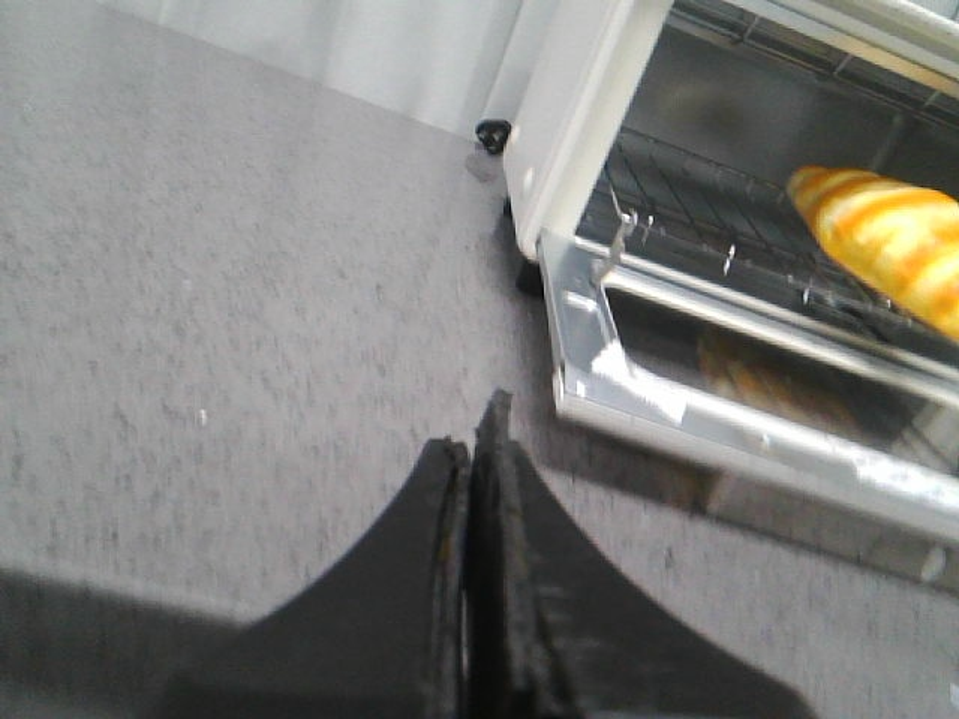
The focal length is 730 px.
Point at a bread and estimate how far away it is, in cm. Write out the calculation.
Position in the image: (890, 231)
Edges: (860, 279), (918, 188)
Apparent size = √((918 - 860)² + (279 - 188)²) = 108 px
Real size ≈ 5.5 cm
Distance = focal length × real size / apparent size = 730 × 5.5 / 108 = 37.2 cm
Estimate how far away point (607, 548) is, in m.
0.248
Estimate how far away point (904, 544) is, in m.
0.292
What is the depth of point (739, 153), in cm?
56.9
